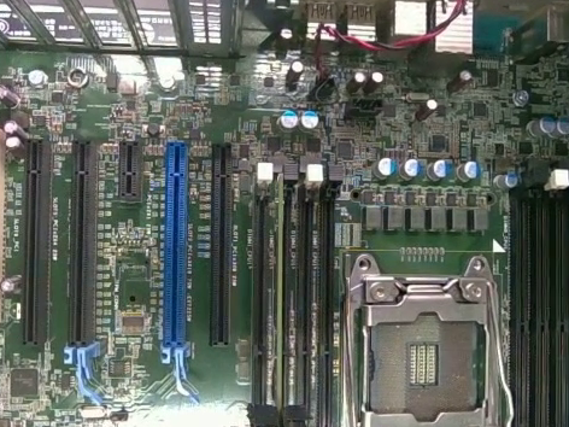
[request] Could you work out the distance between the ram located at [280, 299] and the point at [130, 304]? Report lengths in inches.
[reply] Roughly 2.7 inches
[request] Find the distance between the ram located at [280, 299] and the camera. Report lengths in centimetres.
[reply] Roughly 21.8 centimetres
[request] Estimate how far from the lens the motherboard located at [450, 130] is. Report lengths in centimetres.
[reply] Roughly 23.9 centimetres
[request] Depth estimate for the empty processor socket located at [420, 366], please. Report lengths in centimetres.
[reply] Roughly 22.4 centimetres
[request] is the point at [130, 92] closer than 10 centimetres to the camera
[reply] No
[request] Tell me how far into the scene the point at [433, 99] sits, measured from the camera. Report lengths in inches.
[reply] Roughly 9.4 inches
